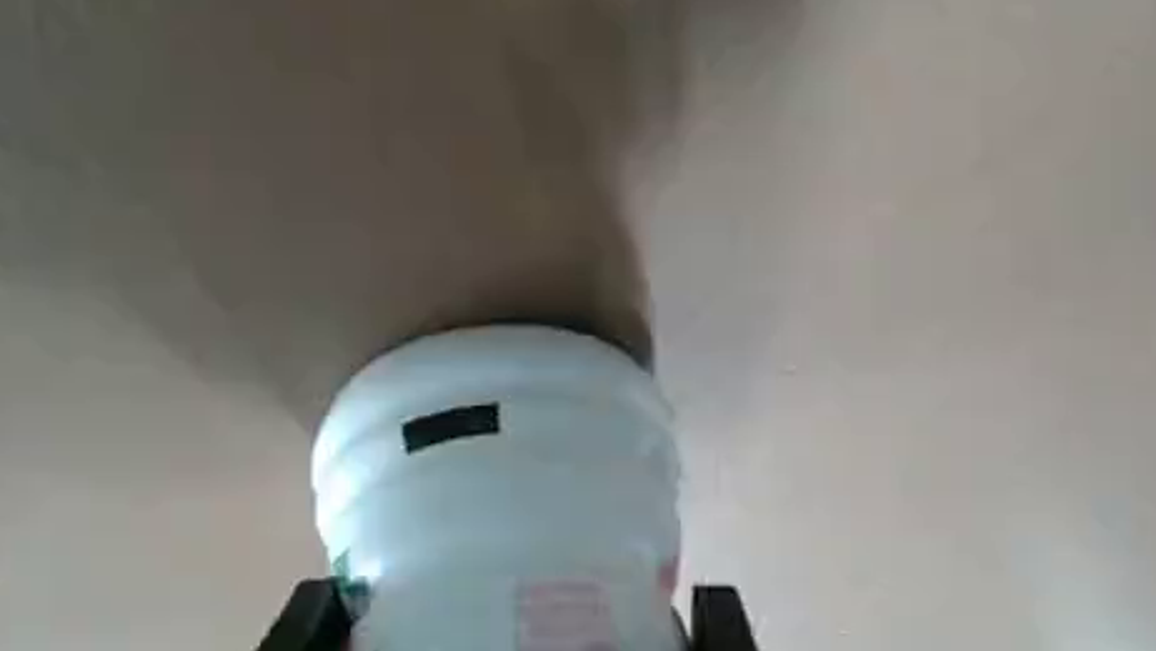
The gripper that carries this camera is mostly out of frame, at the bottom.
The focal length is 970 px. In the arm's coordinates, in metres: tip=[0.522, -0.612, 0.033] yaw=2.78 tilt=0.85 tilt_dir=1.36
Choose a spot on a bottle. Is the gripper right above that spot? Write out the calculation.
Bottle: at (509, 569)
Where the gripper would land: (498, 423)
Error right in the picture ≈ 0.000 m
Error up in the picture ≈ 0.031 m (measured in the arm's xy plane; from this camera angle, the point appears below the landing spot)
Picture right, in the arm's axes = (cos(yaw), sin(yaw)) = (cos(2.78), sin(2.78)) = (-0.935, 0.354)
Picture up, in the arm's axes = (-sin(yaw), cos(yaw)) = (-0.354, -0.935)
Move = error right × picture right + error up × picture up = 0.000 × (-0.935, 0.354) + 0.031 × (-0.354, -0.935) = (-0.011, -0.029) m
Target = tip + move = (0.522, -0.612) + (-0.011, -0.029) = (0.511, -0.641) m
Distance to move = √((-0.011)² + (-0.029)²) = 0.031 m
Lined up (within 0.02 m)? 0.031 ≥ 0.02, so no
